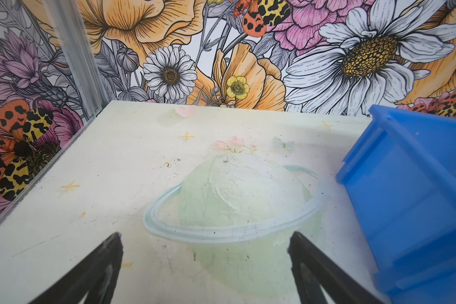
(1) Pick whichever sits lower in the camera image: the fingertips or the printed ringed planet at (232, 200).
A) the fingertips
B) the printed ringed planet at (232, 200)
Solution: A
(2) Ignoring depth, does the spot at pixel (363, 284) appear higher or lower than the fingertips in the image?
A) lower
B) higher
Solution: A
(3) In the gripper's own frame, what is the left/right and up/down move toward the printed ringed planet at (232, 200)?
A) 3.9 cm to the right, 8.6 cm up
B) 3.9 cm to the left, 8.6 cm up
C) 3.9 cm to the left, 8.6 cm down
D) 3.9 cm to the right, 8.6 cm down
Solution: D
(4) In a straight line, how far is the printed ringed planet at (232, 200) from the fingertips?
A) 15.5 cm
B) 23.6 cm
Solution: A
